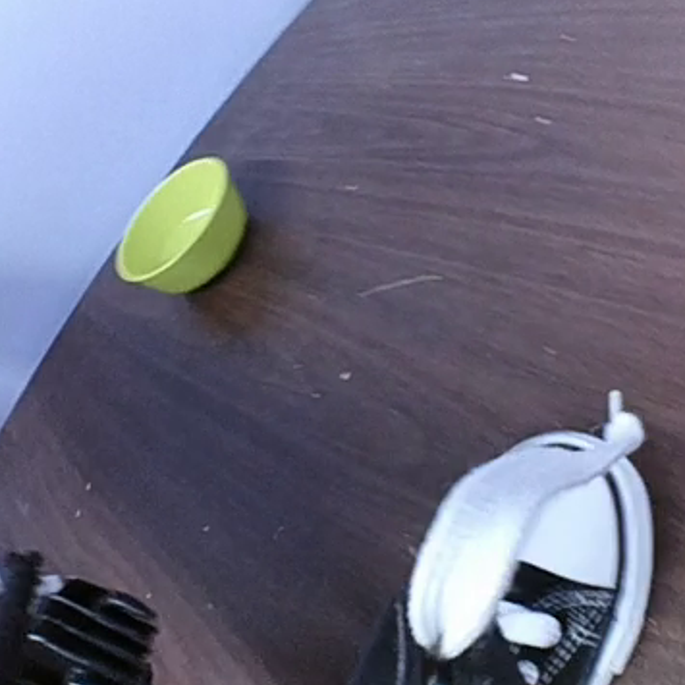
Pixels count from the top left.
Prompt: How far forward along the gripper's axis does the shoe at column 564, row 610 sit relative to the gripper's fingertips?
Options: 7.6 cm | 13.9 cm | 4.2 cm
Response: 7.6 cm

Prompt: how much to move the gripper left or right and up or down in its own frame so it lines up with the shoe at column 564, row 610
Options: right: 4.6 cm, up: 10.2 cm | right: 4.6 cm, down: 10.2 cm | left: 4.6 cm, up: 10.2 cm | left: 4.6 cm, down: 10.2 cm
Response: right: 4.6 cm, down: 10.2 cm

